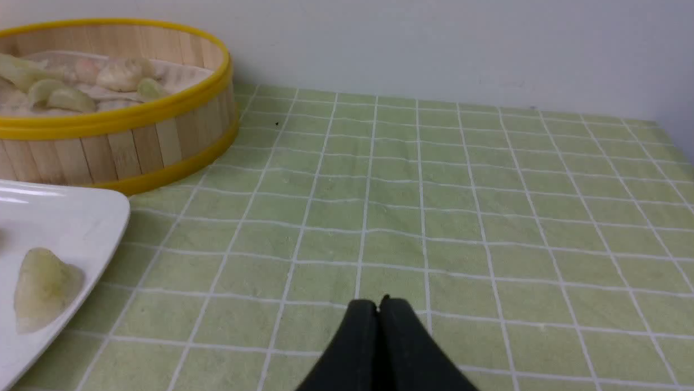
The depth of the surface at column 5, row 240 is 36 cm.
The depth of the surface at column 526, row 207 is 43 cm.
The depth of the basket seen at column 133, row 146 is 40 cm.
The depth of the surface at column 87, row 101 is 49 cm.
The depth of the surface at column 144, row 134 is 41 cm.
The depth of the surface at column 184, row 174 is 45 cm.
